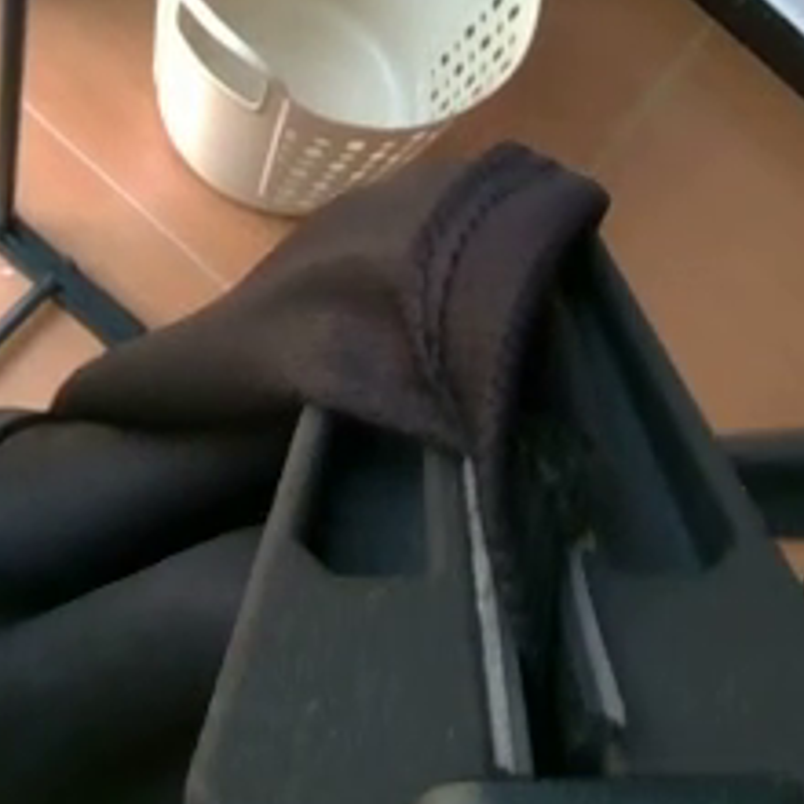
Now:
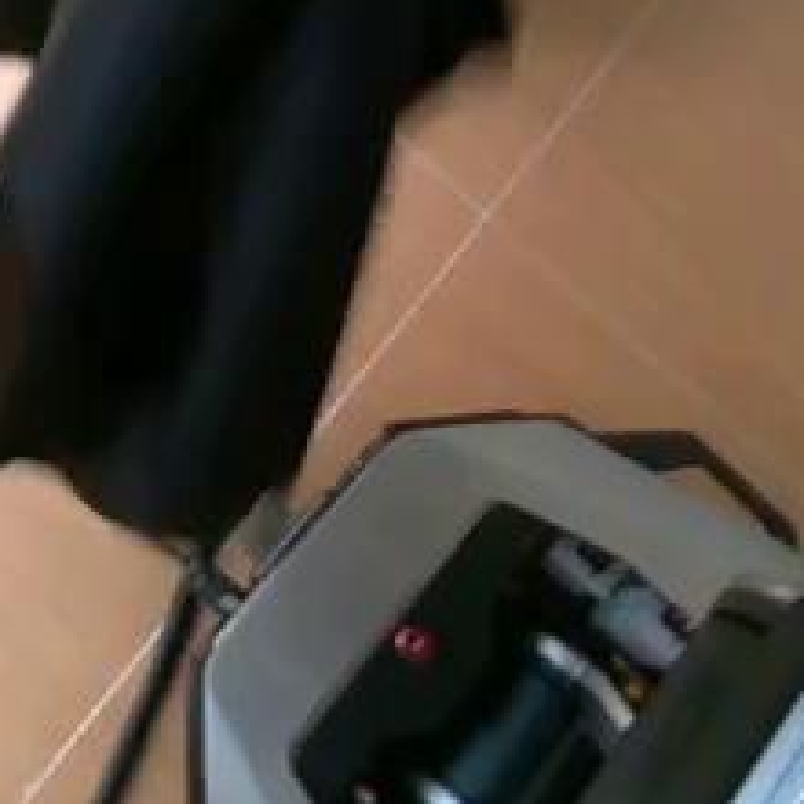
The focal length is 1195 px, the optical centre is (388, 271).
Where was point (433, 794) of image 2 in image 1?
out of view
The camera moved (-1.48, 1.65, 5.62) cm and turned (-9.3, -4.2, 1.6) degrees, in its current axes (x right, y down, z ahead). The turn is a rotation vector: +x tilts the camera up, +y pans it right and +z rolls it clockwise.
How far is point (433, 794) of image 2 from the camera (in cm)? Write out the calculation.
Match in image 1: out of view, so can't triangulate
Estimated depth ≈ 95.2 cm
